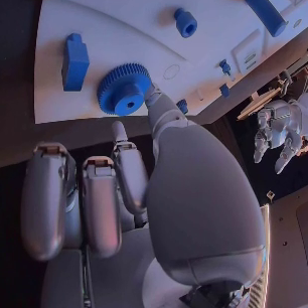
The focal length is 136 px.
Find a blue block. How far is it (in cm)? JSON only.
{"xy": [74, 61], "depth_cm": 6.2}
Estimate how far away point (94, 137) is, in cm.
23.6
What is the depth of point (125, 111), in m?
0.138
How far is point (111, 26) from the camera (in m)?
0.077
